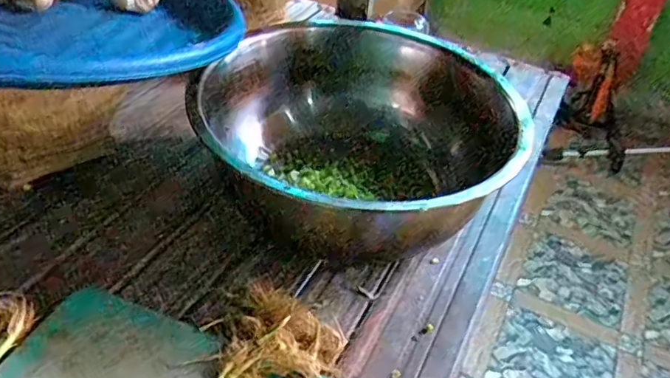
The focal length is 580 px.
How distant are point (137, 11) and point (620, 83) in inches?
84.42

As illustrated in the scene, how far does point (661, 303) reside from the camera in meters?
2.042

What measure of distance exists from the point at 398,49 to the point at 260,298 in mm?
399

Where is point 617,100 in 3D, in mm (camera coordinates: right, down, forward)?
(1194, -373, 2451)

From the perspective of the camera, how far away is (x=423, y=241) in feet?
2.209

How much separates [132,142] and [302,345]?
39.8cm

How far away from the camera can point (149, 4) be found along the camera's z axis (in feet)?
2.306

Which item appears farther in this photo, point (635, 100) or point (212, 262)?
point (635, 100)

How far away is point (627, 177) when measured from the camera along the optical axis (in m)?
2.605

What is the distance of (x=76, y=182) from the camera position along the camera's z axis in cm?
69.4

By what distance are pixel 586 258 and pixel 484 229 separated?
157.6 centimetres

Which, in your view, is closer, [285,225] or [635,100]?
[285,225]

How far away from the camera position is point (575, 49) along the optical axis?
2.355 m

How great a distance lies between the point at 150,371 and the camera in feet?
1.683

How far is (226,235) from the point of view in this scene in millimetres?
629

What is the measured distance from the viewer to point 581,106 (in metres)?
2.617

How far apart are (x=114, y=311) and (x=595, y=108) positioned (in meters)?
2.466

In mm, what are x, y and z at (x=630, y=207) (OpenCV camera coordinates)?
(1262, 78, 2473)

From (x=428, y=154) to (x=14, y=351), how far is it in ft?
1.670

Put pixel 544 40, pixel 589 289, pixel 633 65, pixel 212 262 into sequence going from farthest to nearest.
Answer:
pixel 544 40 → pixel 633 65 → pixel 589 289 → pixel 212 262

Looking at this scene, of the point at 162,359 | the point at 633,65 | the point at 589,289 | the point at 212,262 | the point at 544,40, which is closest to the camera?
the point at 162,359

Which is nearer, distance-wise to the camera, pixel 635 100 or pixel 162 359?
pixel 162 359

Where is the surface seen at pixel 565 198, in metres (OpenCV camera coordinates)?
(0.937, 0.038, 2.350)
